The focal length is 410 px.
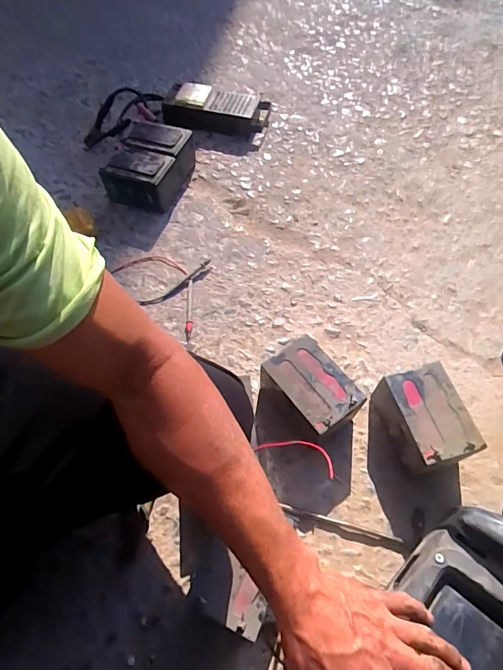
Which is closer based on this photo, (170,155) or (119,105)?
(170,155)

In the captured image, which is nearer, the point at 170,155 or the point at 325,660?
the point at 325,660

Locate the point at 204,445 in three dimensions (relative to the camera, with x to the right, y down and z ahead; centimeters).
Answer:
(-3.9, 9.1, 33.9)

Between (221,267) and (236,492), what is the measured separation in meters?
0.62

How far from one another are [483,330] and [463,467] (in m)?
0.28

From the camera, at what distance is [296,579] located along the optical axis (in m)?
0.34

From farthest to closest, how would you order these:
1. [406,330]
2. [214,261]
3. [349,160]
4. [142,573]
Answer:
[349,160], [214,261], [406,330], [142,573]

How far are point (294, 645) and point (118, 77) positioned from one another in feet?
4.74

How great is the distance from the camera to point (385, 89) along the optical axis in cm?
122.7

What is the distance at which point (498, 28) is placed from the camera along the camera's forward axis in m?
1.37

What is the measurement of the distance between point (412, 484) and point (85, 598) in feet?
1.74

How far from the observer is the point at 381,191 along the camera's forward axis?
3.332 feet

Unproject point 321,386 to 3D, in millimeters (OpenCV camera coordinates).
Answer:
(112, 82, 651)

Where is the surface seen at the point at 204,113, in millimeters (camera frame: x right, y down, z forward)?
(-121, -575, 1064)

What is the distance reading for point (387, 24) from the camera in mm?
1364

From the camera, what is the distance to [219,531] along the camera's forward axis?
35.6 centimetres

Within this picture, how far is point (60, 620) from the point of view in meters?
0.58

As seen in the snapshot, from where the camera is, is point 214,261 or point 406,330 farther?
point 214,261

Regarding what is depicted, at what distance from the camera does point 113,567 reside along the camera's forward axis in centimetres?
61.2

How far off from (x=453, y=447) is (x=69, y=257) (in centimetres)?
57.2

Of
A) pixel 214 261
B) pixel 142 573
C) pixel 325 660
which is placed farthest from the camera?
pixel 214 261

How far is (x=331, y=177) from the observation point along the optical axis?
3.421ft

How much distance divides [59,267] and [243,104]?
992mm
